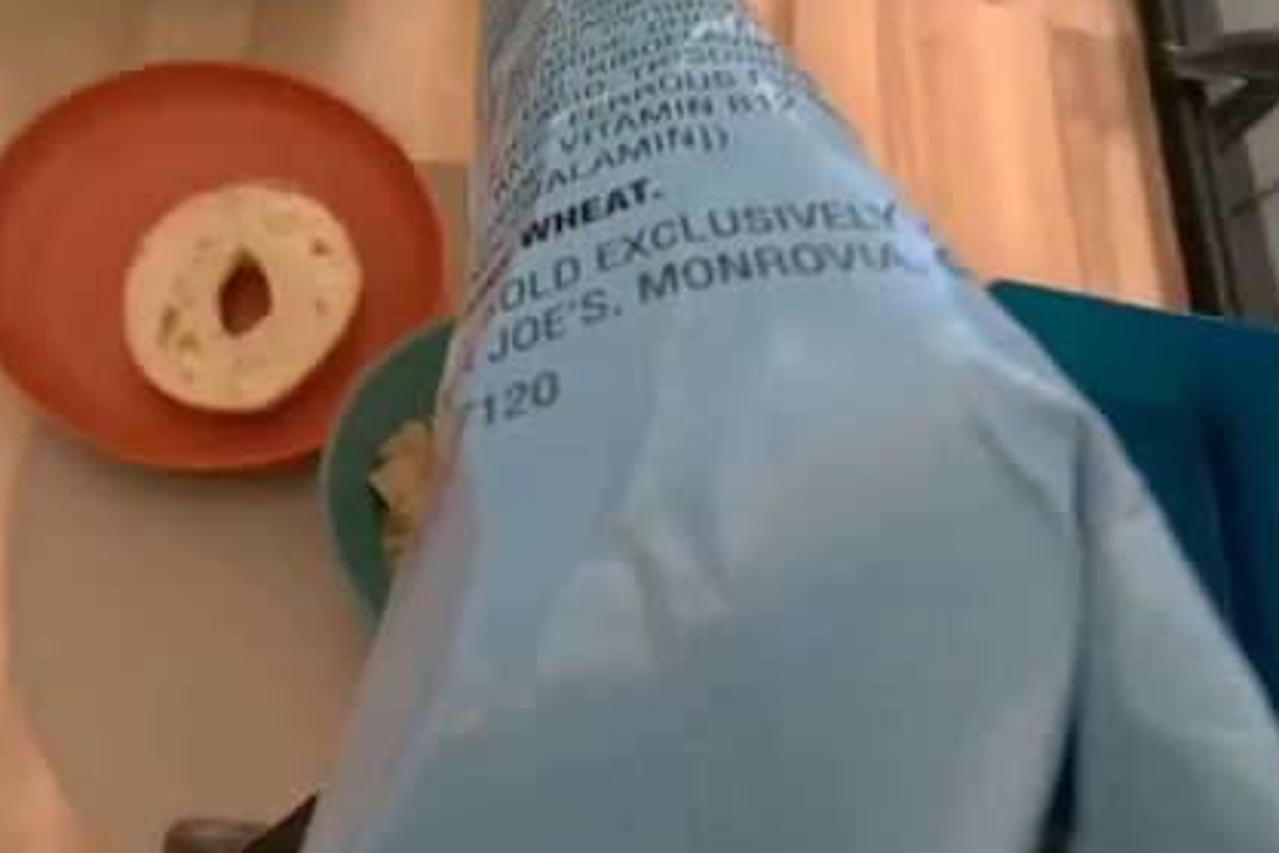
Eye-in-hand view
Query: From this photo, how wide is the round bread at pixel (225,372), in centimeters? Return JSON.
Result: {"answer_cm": 10.8}
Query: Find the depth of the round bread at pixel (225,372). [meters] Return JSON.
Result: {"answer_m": 0.417}
